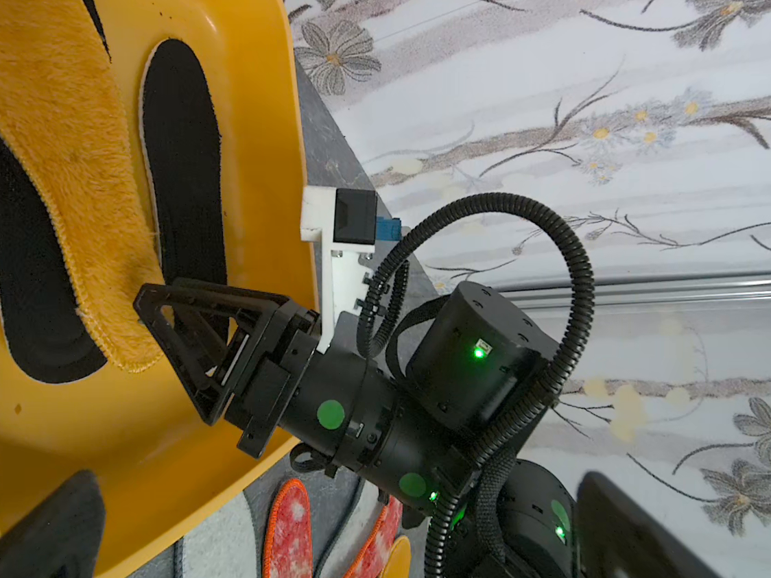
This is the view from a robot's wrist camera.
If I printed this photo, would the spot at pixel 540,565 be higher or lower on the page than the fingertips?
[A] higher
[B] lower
[B]
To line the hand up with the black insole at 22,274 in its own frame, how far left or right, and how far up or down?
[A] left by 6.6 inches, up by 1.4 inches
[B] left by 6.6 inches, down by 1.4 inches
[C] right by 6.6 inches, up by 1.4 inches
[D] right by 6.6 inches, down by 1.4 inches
[B]
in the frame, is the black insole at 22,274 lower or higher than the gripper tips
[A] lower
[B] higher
[B]
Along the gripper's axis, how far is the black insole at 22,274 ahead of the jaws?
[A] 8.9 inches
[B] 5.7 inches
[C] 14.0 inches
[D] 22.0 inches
[B]
